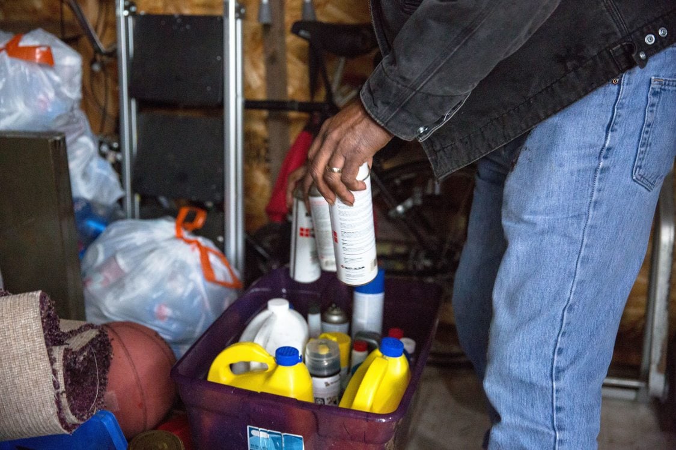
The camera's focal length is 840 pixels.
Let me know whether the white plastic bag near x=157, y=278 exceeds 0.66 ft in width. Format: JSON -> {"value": true}
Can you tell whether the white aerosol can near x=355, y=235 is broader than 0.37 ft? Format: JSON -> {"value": false}
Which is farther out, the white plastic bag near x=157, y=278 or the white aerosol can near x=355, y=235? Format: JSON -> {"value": "white plastic bag"}
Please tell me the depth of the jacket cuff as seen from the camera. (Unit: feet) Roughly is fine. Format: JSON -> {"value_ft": 4}
